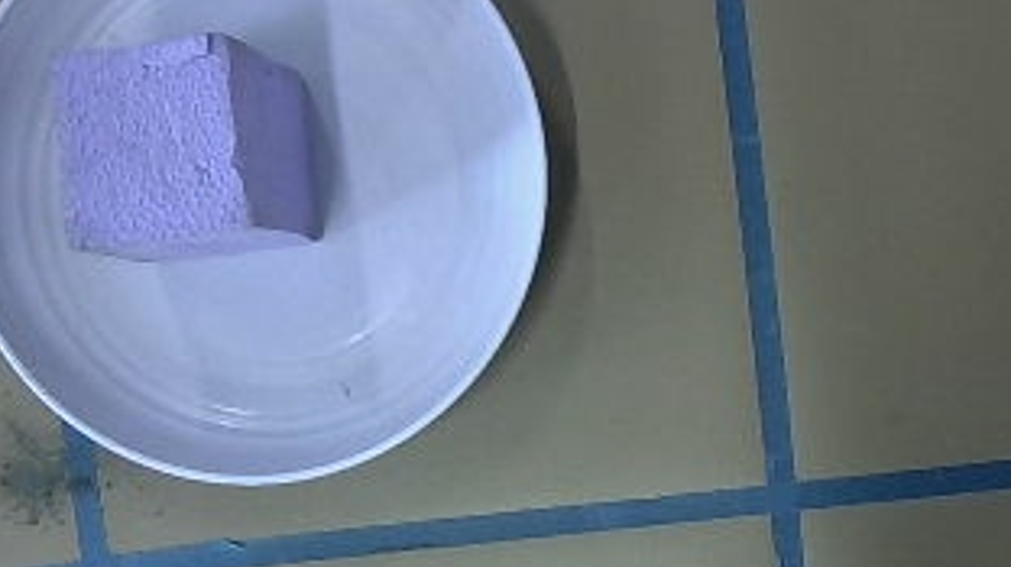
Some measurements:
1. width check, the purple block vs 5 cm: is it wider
yes
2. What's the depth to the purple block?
about 44.8 cm
